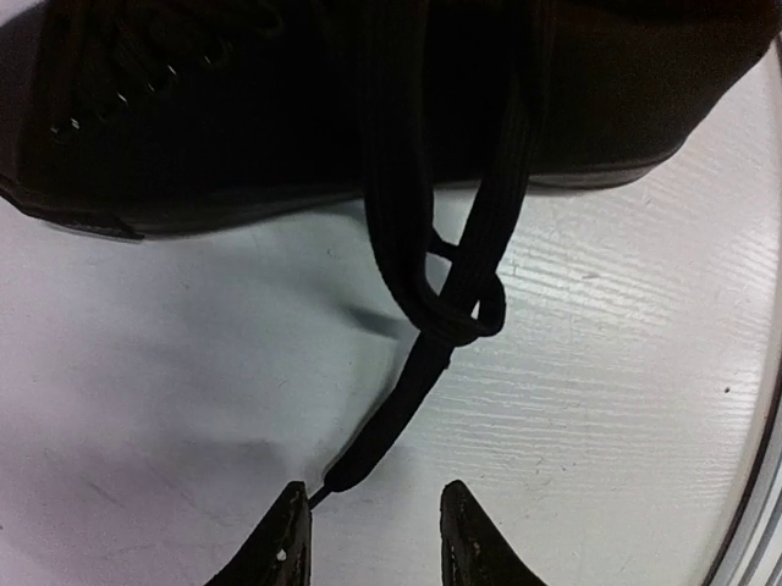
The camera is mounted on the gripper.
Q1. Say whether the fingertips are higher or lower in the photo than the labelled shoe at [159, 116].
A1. lower

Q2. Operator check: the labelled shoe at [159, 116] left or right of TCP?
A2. left

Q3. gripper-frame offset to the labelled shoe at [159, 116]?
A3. left 52 millimeters, up 87 millimeters, forward 29 millimeters

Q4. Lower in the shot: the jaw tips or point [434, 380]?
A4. the jaw tips

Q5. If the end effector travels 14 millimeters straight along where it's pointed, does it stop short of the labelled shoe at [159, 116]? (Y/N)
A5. Y

